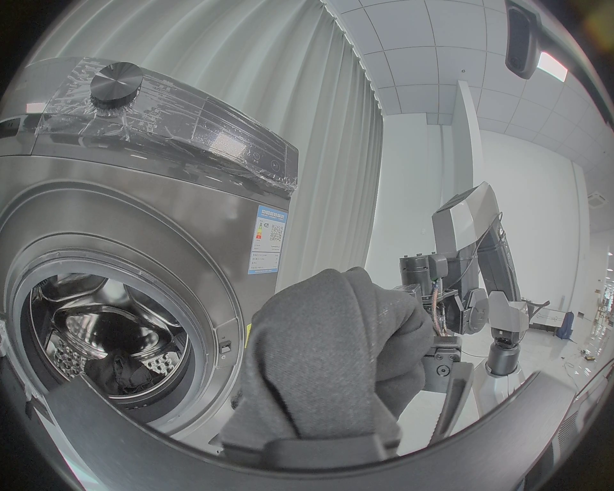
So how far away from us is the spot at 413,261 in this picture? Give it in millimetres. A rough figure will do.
187 millimetres

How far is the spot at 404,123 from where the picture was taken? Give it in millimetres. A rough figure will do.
1973 millimetres

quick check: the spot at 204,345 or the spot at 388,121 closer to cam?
the spot at 204,345

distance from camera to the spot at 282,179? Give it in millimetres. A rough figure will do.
260 millimetres

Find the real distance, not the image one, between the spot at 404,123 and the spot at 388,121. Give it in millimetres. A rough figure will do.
250 millimetres

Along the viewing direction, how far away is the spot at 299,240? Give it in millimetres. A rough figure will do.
1042 millimetres

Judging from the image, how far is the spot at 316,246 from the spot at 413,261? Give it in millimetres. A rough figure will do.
1031 millimetres

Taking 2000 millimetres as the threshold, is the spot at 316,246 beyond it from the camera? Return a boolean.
false

